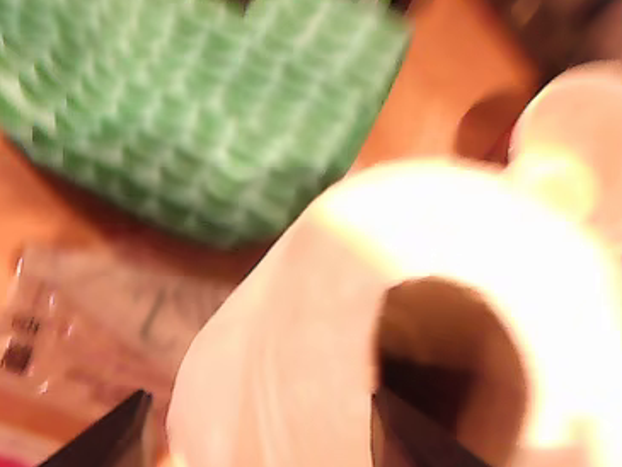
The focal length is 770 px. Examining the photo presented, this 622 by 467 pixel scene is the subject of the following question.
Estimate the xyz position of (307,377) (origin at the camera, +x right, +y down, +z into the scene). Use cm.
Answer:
(-0.1, 3.1, 16.4)

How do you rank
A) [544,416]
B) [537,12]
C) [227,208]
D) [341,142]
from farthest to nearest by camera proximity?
[537,12], [341,142], [227,208], [544,416]

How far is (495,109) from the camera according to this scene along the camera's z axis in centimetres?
43.1

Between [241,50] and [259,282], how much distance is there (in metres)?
0.22

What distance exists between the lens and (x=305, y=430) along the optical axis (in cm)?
16.1

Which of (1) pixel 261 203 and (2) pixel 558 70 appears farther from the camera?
(2) pixel 558 70

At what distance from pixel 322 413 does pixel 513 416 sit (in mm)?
46

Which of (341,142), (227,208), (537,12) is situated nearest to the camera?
(227,208)

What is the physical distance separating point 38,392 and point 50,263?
6.2cm

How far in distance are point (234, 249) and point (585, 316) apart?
0.748 ft

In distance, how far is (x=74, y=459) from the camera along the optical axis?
0.10 m

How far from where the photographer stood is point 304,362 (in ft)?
0.54

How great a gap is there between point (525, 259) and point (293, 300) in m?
0.06

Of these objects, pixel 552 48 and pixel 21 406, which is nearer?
pixel 21 406

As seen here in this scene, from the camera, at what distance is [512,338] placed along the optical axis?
17.8 centimetres

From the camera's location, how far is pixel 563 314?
180 millimetres

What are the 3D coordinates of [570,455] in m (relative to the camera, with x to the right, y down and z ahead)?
(0.056, 0.048, 0.171)

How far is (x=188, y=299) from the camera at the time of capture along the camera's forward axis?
1.230 feet

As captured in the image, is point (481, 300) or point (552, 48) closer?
point (481, 300)

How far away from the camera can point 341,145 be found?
0.36m

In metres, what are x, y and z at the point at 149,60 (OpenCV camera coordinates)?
(-0.080, -0.085, 0.378)

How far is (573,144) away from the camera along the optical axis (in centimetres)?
39.6

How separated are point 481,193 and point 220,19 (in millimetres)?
245
